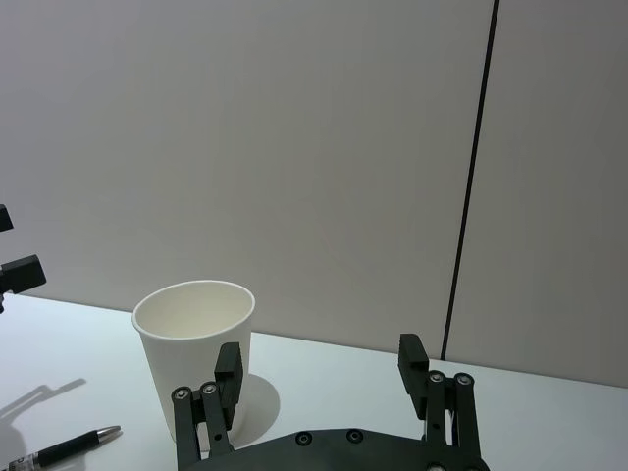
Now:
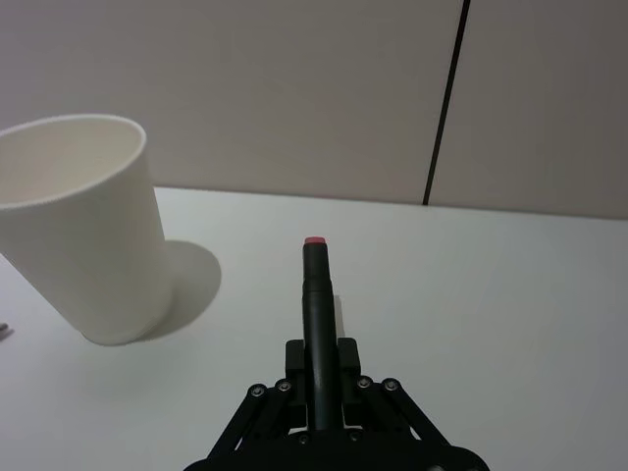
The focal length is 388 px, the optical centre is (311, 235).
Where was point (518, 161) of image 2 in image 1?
[514, 329]
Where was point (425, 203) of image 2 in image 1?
[442, 358]
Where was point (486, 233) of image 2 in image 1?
[493, 386]
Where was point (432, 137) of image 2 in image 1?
[445, 307]
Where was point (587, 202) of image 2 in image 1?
[576, 367]
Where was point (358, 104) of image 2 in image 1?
[391, 280]
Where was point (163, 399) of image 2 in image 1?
out of view
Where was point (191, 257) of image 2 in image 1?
[258, 387]
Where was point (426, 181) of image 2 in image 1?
[443, 339]
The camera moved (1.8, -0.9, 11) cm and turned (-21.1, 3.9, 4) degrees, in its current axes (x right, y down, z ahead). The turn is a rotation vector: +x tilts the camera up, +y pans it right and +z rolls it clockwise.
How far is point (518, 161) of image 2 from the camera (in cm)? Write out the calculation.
Match in image 1: (514, 329)
Lens distortion: small
With the camera's turn undone = (514, 329) rotated by (21.1, -3.9, -4) degrees = (480, 171)
Parallax in x = 480 - 518 = -38 px
Pixels from centre = 480 - 311 = 169 px
Depth = (focal length * move right - pixels from centre * move ahead) / parallax = (388 * 1.8 - 169 * 11) / (-38) = (698.4 - 1859) / (-38) = -1160.6 / (-38) = 30.5 cm
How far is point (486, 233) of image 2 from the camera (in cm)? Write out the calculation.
Match in image 1: (493, 386)
Lens distortion: small
With the camera's turn undone = (493, 386) rotated by (21.1, -3.9, -4) degrees = (456, 223)
Parallax in x = 456 - 486 = -30 px
Pixels from centre = 456 - 311 = 145 px
Depth = (focal length * move right - pixels from centre * move ahead) / parallax = (388 * 1.8 - 145 * 11) / (-30) = (698.4 - 1595) / (-30) = -896.6 / (-30) = 29.9 cm
